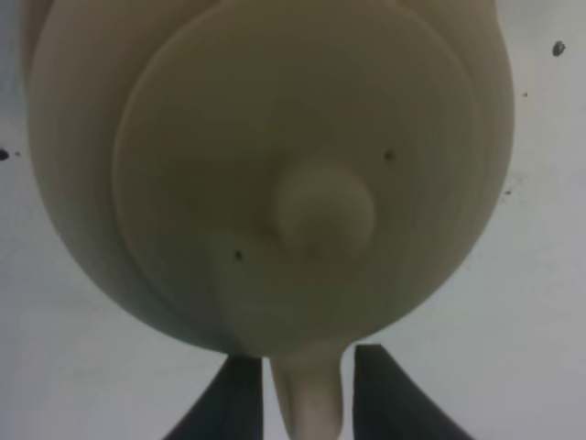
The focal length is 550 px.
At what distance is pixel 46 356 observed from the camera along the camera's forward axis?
18.2 cm

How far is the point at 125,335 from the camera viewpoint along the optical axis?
18.3cm

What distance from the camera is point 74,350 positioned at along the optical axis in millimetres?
183

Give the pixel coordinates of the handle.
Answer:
(310,404)

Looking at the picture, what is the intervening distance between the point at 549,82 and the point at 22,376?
0.188 meters

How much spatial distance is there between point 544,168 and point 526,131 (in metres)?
0.016

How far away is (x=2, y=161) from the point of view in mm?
147

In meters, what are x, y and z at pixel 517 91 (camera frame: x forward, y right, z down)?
(0.161, 0.063, -0.038)

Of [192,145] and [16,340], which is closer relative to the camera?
[192,145]

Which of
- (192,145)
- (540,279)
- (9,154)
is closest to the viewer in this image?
(192,145)

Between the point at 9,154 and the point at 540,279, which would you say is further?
the point at 540,279

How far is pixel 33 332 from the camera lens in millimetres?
177

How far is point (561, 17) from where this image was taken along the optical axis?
6.01 inches

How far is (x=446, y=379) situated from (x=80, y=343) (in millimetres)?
136

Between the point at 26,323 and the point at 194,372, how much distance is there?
2.24 inches

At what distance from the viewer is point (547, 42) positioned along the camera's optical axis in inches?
6.13

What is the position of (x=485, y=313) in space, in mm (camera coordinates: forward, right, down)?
(205, 69, 33)

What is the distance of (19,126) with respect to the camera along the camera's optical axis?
5.65 inches

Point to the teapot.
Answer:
(275, 165)
